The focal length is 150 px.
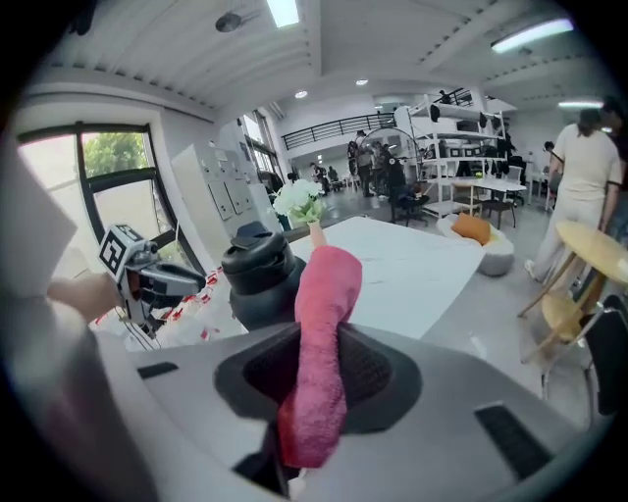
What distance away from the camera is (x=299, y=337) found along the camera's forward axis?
8.7 centimetres

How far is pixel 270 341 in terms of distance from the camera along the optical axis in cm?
7.1

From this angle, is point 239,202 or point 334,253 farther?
point 239,202

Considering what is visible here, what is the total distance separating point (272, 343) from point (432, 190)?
2.90 meters

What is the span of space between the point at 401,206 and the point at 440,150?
112.6 centimetres

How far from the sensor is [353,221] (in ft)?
2.77

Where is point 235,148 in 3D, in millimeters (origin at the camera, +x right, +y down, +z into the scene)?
(-1768, -2106, 2513)

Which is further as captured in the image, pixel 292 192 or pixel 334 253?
pixel 292 192

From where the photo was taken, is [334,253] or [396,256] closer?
[334,253]

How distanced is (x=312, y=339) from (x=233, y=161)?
95.62 inches

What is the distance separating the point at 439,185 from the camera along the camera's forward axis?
1796 mm

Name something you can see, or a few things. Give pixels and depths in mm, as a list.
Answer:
- cloth [318, 334]: 87 mm
- kettle [256, 280]: 177 mm

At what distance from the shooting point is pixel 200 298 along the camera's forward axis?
3.376 feet

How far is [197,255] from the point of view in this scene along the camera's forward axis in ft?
5.36

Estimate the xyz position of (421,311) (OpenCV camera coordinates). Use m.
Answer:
(0.204, 0.127, 0.252)

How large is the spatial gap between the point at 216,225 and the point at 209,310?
2.981ft

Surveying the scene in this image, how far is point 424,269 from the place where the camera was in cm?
35.2

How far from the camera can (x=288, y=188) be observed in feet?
1.56
